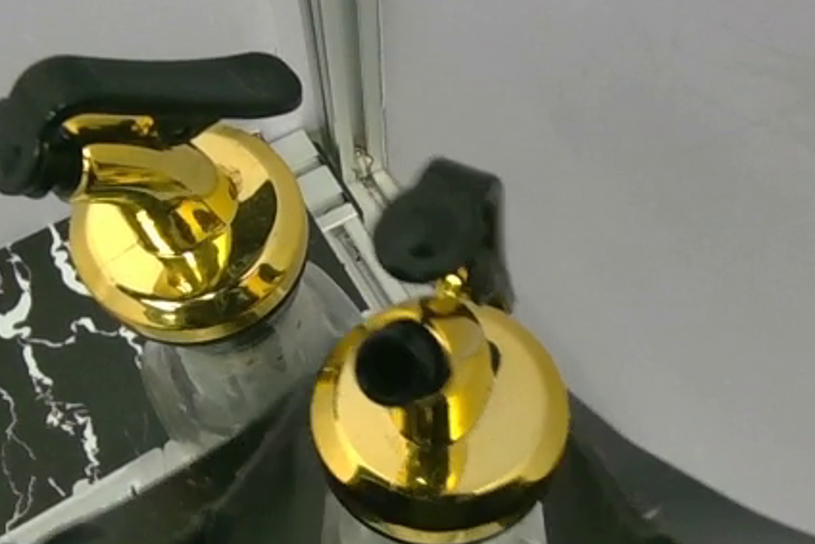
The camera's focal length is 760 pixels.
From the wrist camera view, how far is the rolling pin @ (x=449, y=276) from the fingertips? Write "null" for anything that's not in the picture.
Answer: null
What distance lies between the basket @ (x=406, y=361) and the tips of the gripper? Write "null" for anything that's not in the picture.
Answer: null
